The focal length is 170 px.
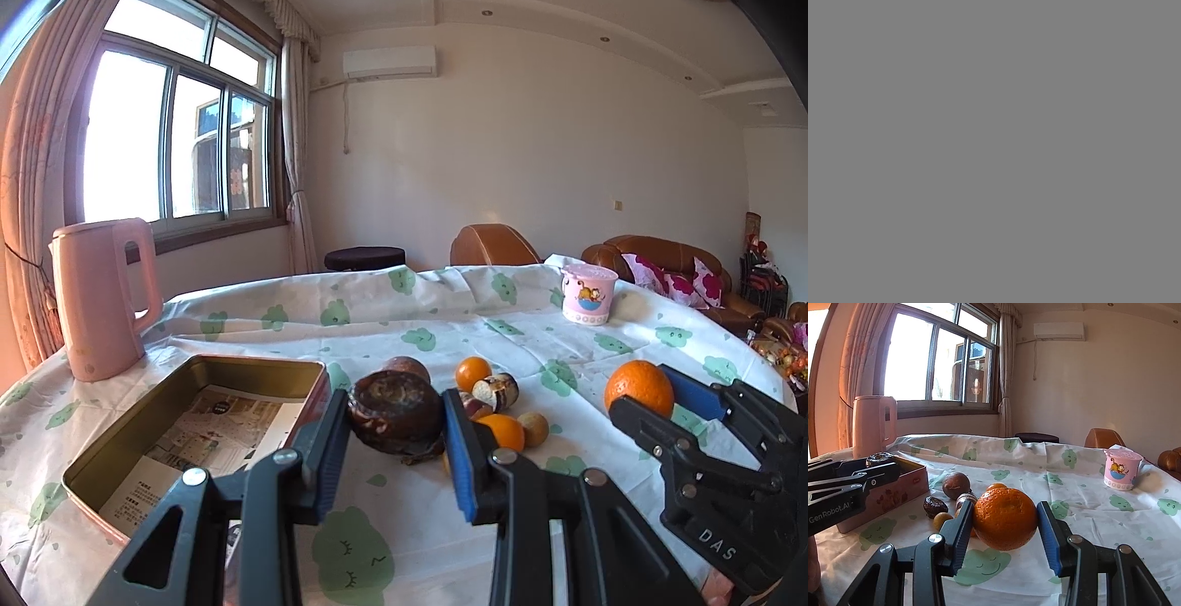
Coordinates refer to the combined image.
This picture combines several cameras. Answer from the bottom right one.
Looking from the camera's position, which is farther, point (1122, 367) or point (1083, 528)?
point (1122, 367)

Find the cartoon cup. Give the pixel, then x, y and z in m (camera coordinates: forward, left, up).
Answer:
(1121, 473), at (0.313, -0.287, -0.040)

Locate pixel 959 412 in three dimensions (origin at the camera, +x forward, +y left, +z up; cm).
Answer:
(187.6, 38.8, 46.9)

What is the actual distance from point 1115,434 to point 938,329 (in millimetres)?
1992

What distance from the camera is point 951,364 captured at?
173.8 centimetres

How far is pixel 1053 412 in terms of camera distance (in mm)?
2407

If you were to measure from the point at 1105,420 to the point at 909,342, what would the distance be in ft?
8.351

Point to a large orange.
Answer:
[1004,518]

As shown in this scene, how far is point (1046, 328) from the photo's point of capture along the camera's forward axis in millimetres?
2061

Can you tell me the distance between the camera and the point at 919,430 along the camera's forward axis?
4.800 feet

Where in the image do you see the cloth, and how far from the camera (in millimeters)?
(934,544), 68 millimeters

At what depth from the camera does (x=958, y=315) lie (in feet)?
4.940

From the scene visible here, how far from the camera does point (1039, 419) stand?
253.0 centimetres

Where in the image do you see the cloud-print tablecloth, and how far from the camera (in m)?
(1114, 520), 0.215 m

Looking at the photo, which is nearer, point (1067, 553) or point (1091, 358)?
point (1067, 553)

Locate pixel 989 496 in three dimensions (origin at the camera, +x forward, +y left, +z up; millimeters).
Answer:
(112, 4, -28)

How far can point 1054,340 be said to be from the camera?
7.071 ft

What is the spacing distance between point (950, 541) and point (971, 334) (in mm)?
2316

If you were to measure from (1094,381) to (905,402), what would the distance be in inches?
93.15

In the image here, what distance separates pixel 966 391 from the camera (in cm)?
196.8

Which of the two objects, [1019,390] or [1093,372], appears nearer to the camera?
[1093,372]
